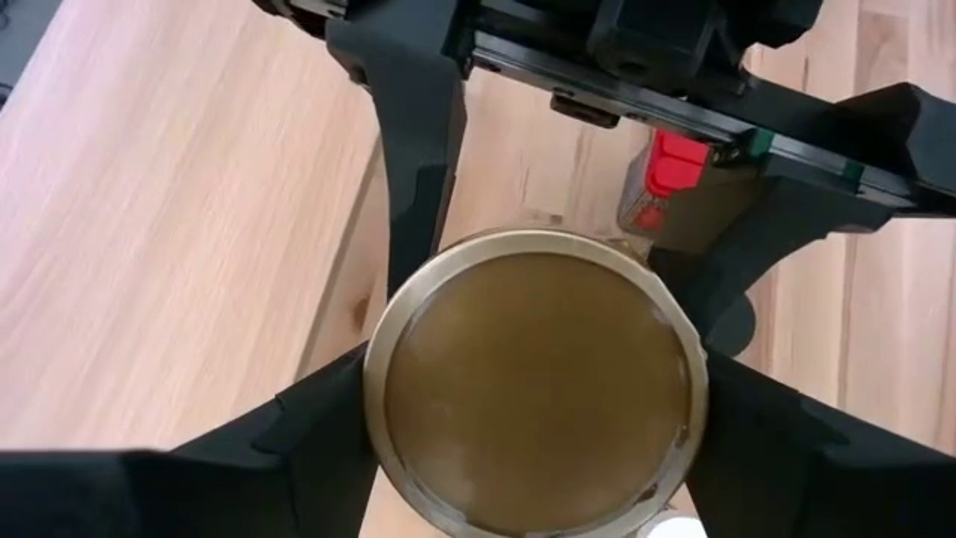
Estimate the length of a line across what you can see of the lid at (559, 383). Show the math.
True span ≈ 5.9 cm
Endpoints: (365, 383), (705, 383)
Apparent span = 705 - 365 = 340 px
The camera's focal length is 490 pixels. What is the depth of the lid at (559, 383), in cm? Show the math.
Depth = focal length · true span / apparent span = 490 · 5.9 / 340 = 8.5 cm
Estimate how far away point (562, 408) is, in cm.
8.4
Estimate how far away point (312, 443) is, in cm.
6.5
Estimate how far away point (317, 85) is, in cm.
25.2
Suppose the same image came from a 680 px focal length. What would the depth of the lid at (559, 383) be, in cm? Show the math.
Depth = focal length · true span / apparent span = 680 · 5.9 / 340 = 11.8 cm
